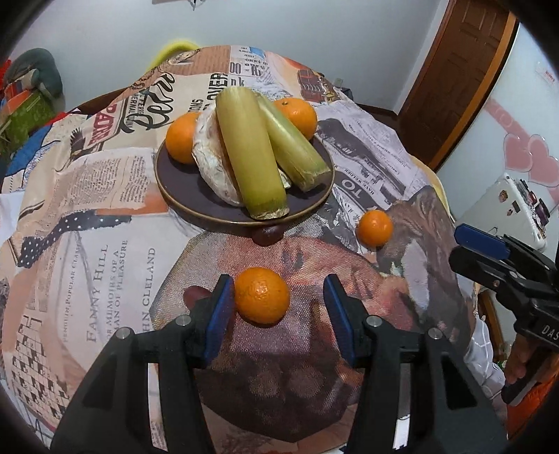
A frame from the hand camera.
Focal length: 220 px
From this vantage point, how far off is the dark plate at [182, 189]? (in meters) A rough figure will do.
0.18m
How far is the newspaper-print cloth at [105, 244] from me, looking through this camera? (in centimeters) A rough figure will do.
14cm
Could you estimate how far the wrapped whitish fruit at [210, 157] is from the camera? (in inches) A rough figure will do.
6in
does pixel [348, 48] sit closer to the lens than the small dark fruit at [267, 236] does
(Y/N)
N
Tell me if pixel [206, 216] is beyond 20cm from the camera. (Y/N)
N
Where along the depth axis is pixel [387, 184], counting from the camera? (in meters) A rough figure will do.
0.25m
